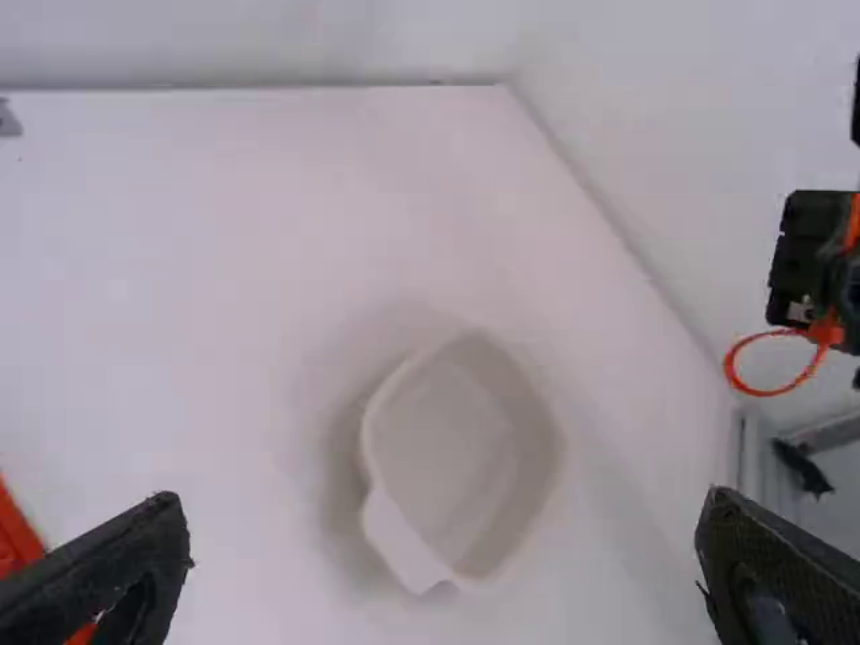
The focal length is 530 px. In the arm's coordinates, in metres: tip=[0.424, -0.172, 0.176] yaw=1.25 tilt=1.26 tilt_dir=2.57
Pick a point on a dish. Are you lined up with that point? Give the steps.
Dish: pixel (457, 464)
Spot straight below the gripper: below the image
Error right in the image ≈ 0.169 m
Error up in the image ≈ 0.142 m
Image right, in the arm's axes = (cos(yaw), sin(yaw)) = (cos(1.25), sin(1.25)) = (0.315, 0.949)
Image up, in the arm's axes = (-sin(yaw), cos(yaw)) = (-0.949, 0.315)
Move = error right × image right + error up × image up = 0.169 × (0.315, 0.949) + 0.142 × (-0.949, 0.315) = (-0.082, 0.205) m
New position = tip + move = (0.424, -0.172) + (-0.082, 0.205) = (0.342, 0.033) m
Distance to move = √((-0.082)² + 0.205²) = 0.221 m
Lined up (within 0.02 m)? 0.221 ≥ 0.02, so no
